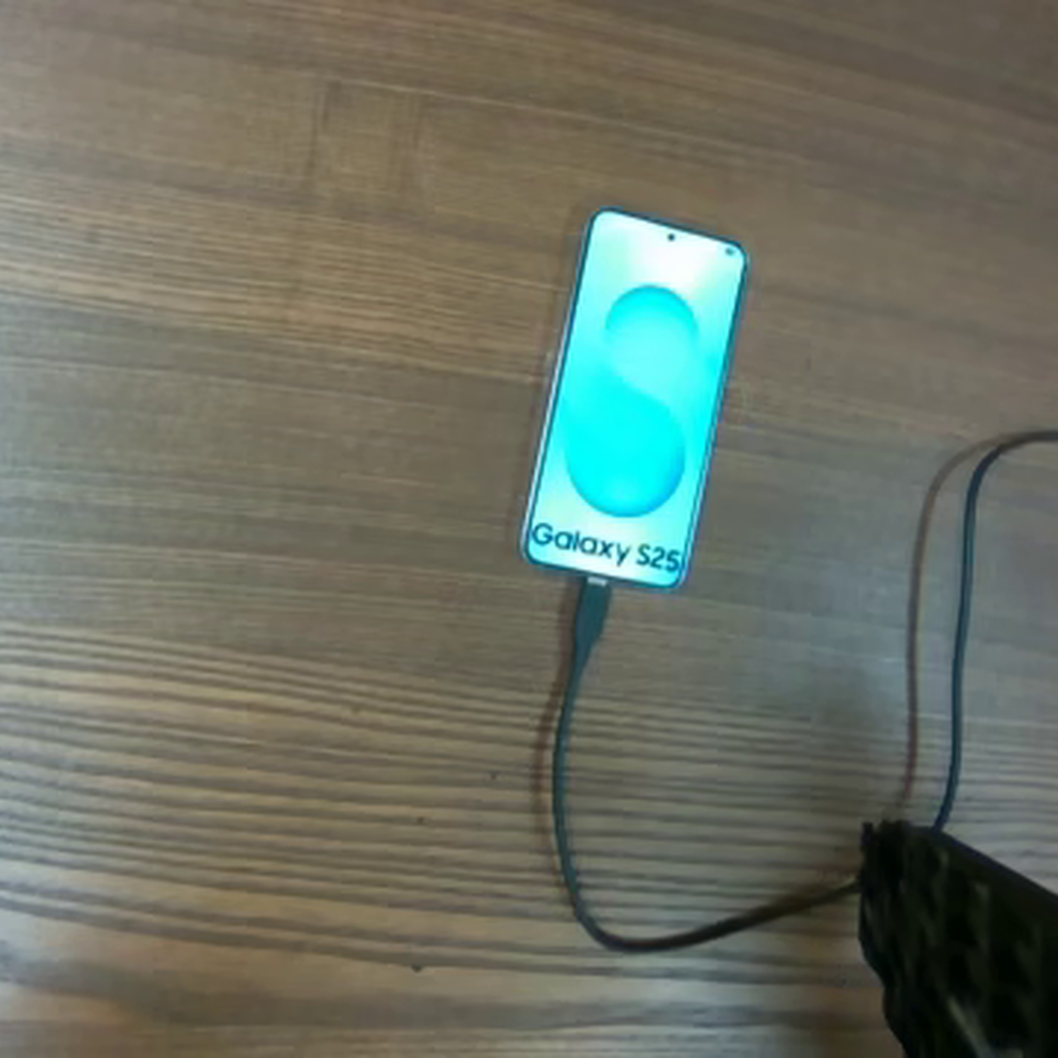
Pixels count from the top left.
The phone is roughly 7cm across.
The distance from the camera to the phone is 39cm.
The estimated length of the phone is 14cm.
